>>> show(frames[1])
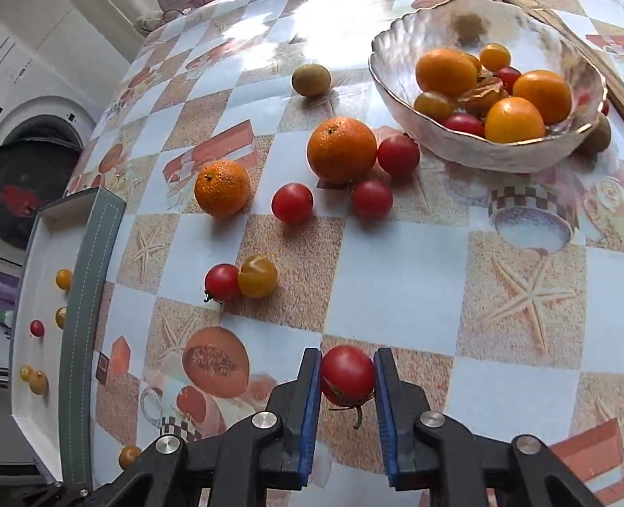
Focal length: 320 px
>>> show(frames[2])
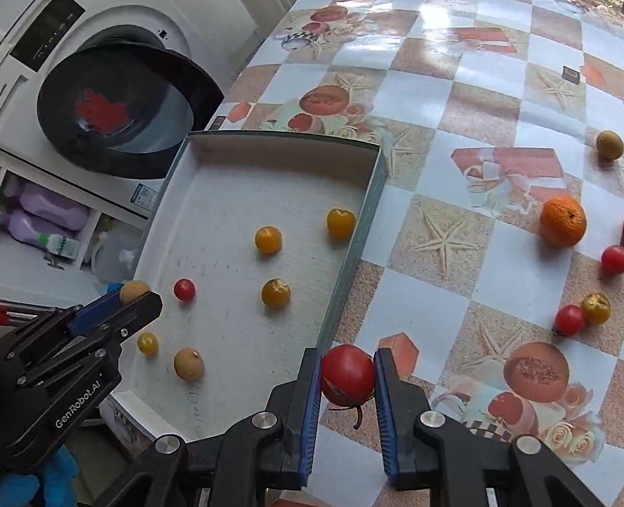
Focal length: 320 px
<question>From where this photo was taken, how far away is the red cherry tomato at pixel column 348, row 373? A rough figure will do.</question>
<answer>About 0.10 meters</answer>
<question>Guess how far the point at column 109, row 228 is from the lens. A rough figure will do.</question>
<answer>About 0.91 meters</answer>
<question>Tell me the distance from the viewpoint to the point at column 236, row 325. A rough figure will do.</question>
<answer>About 0.26 meters</answer>
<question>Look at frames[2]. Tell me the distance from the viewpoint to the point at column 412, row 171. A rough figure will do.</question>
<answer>About 0.24 meters</answer>
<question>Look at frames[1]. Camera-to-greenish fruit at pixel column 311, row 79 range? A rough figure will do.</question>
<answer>About 0.20 meters</answer>
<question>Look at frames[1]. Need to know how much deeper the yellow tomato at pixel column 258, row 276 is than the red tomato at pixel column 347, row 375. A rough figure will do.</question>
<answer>About 0.06 meters</answer>
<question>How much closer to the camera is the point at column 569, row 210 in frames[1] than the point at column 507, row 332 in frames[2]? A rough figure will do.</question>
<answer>0.06 meters</answer>
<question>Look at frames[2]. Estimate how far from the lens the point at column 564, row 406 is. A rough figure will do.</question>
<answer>About 0.15 meters</answer>
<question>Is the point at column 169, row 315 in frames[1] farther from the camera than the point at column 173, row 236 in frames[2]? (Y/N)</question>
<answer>N</answer>
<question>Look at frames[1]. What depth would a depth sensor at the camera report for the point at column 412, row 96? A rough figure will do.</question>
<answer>About 0.18 meters</answer>
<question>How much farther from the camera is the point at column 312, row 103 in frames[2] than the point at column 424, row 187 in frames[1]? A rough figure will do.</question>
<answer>0.14 meters</answer>
